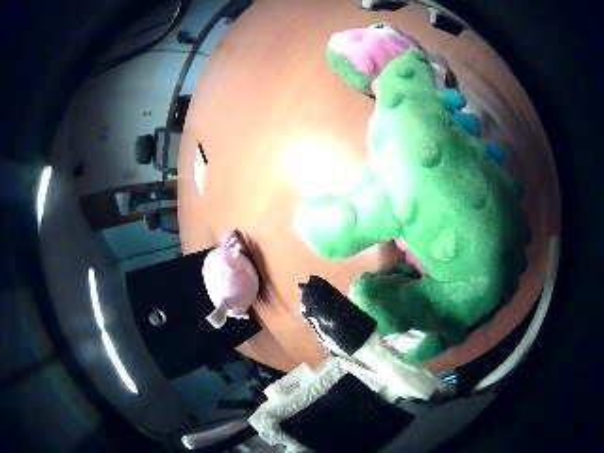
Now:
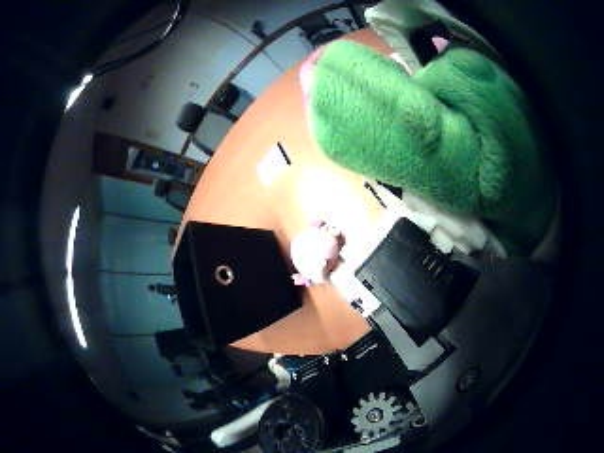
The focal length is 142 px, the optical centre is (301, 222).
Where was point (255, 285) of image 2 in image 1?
[191, 321]
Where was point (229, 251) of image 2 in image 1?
[159, 292]
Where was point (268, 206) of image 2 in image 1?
[207, 219]
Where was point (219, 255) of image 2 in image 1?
[151, 299]
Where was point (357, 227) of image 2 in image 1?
[269, 234]
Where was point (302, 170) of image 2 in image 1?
[214, 167]
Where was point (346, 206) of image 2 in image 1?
[250, 202]
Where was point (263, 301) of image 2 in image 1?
[202, 335]
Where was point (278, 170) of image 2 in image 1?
[203, 175]
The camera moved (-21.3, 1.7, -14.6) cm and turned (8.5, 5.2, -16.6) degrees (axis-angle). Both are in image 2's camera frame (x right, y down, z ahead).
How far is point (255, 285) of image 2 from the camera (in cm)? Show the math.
Match in image 1: (191, 321)
Lens distortion: too large to triangulate
Depth ≈ 31.3 cm
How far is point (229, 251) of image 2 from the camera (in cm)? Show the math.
Match in image 1: (159, 292)
Lens distortion: too large to triangulate
Depth ≈ 30.9 cm
